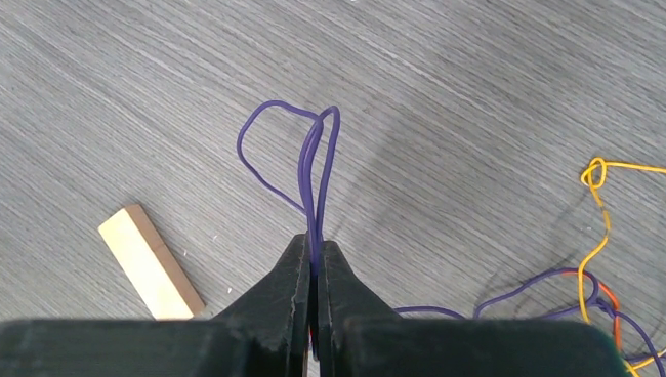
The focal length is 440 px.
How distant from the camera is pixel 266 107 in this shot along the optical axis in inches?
9.39

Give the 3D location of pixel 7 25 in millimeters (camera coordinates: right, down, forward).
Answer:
(-203, -102, 271)

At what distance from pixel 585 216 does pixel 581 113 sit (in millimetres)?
48

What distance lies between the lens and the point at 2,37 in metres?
0.273

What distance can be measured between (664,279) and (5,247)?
38.8cm

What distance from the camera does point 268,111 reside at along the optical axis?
239mm

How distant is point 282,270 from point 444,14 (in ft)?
0.528

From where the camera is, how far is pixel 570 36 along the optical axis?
20.2cm

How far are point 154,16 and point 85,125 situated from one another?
8.0 cm

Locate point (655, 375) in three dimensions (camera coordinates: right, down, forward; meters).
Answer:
(0.154, 0.090, 0.212)

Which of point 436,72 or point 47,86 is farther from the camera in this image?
point 47,86

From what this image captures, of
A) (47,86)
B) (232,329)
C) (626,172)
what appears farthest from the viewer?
(47,86)

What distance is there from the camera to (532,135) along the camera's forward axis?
211 mm

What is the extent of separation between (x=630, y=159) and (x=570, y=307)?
7.5 cm

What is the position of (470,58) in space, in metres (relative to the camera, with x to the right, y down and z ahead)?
(0.065, -0.062, 0.213)

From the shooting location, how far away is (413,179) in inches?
8.91

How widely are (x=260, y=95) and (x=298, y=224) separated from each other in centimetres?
7.3

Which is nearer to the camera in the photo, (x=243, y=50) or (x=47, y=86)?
(x=243, y=50)

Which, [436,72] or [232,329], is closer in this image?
[232,329]

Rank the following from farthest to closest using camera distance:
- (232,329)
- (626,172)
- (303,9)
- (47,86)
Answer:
1. (47,86)
2. (303,9)
3. (626,172)
4. (232,329)

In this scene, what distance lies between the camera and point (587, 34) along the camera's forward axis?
201mm

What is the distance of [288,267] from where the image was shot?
4.36 inches

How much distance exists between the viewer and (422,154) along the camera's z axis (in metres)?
0.224
